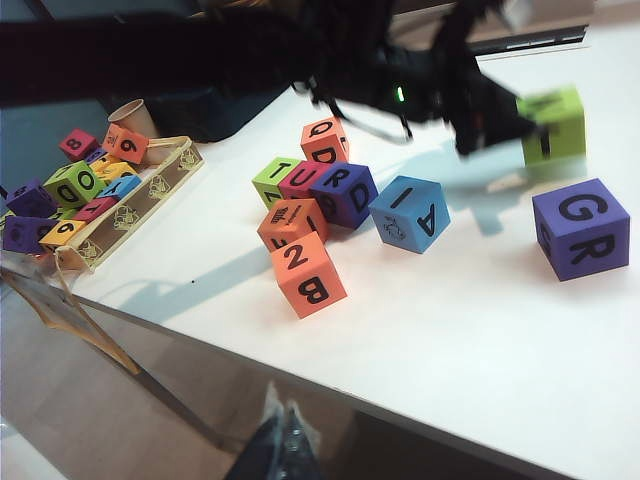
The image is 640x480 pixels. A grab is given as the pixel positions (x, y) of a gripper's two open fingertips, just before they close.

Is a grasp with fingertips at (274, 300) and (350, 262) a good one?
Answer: Yes

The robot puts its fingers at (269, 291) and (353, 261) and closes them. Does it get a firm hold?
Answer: Yes

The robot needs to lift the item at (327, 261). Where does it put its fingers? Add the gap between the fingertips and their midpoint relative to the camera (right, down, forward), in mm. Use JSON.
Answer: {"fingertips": [[277, 295], [345, 261]], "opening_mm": 73, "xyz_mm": [-14, 38, 436]}

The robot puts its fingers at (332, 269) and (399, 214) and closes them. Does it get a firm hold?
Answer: No

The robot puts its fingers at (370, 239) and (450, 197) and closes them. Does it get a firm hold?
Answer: Yes

